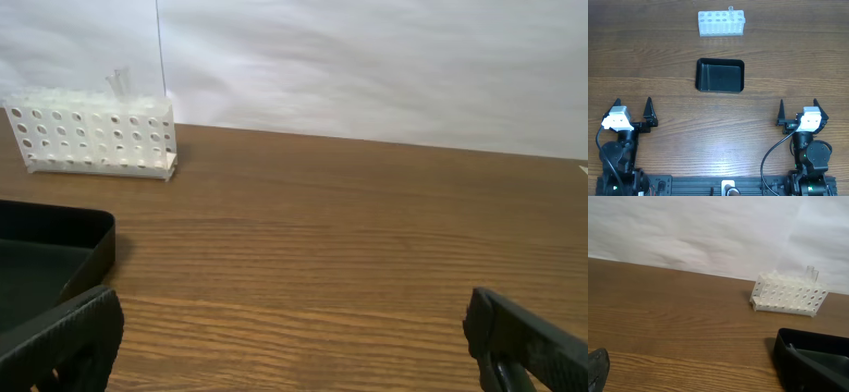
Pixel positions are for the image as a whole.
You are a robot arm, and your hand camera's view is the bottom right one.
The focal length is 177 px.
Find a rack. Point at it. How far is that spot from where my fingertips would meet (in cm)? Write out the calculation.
Where the fingertips would meet: at (694, 359), depth ≈ 9.6 cm
Rack: at (788, 293), depth ≈ 45.9 cm
Ahead = object depth − fingertip depth = 45.9 − 9.6 = 36.3 cm
Right of the fingertips ≈ 24.8 cm
Down from the fingertips ≈ -3.8 cm
Total distance = √(ahead² + right² + down²) = √(36.3² + 24.8² + (-3.8)²) = 44.1 cm
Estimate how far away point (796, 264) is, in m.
0.615
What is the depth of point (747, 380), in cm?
29.0
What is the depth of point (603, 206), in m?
0.542
